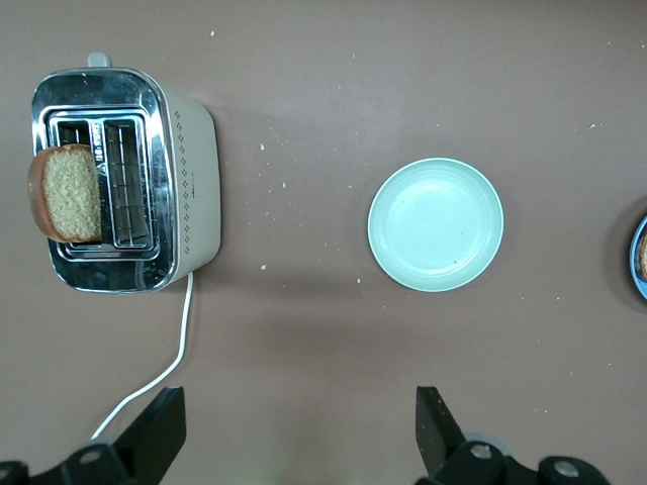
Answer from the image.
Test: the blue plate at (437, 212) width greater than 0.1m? yep
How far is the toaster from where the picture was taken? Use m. About 0.42m.
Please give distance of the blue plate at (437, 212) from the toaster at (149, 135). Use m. About 0.40m, straight-line.
